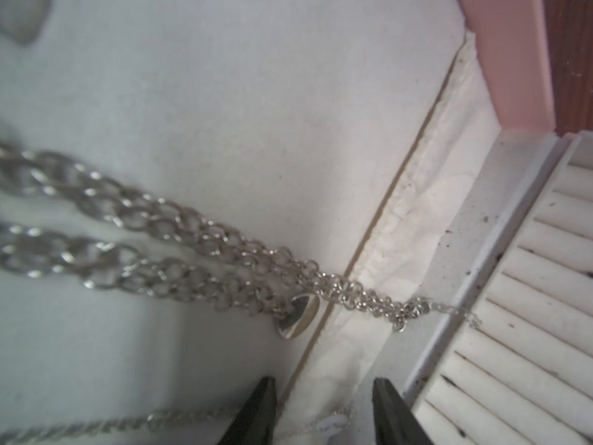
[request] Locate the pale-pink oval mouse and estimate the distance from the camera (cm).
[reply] Not found.
[request] What's the distance from my viewpoint to the small round disc? Answer in cm. Just the number.
[reply] 9.2
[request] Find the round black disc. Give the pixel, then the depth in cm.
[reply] Not in view.
